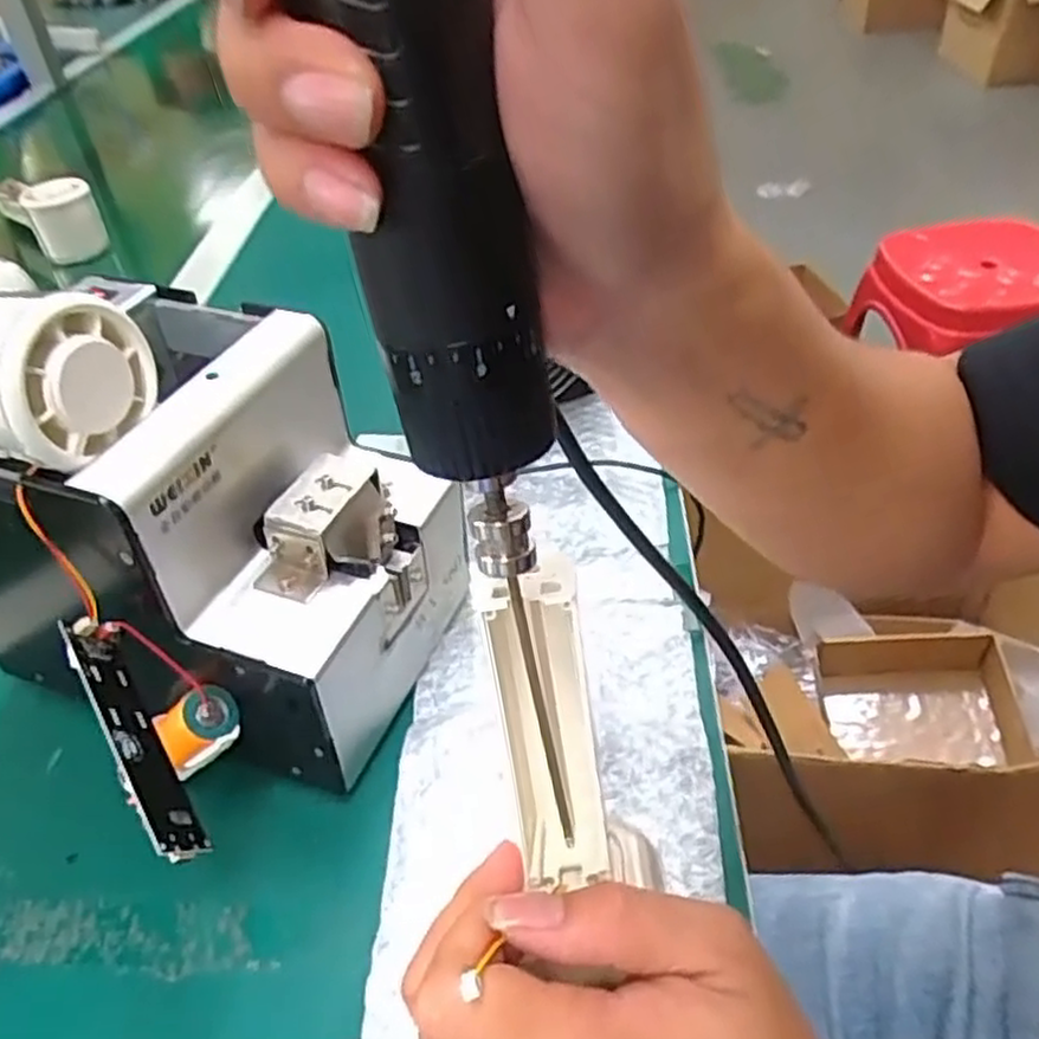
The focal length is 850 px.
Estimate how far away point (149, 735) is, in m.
0.29
